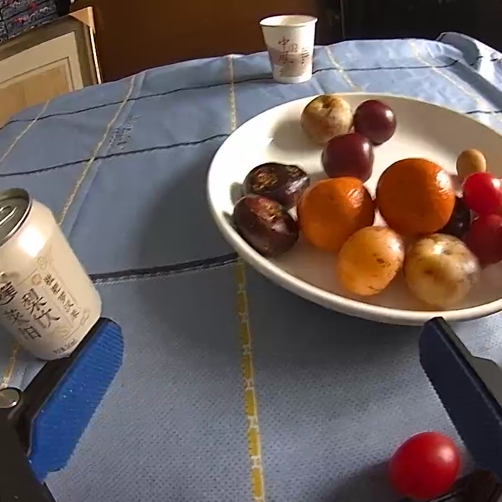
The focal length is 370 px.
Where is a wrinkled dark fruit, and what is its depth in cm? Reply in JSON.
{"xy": [260, 219], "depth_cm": 20.1}
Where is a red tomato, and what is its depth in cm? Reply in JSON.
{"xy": [425, 463], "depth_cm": 11.2}
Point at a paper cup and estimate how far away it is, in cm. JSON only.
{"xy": [290, 34], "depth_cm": 41.3}
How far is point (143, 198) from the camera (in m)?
0.296
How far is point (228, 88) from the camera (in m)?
0.470
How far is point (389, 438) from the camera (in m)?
0.143
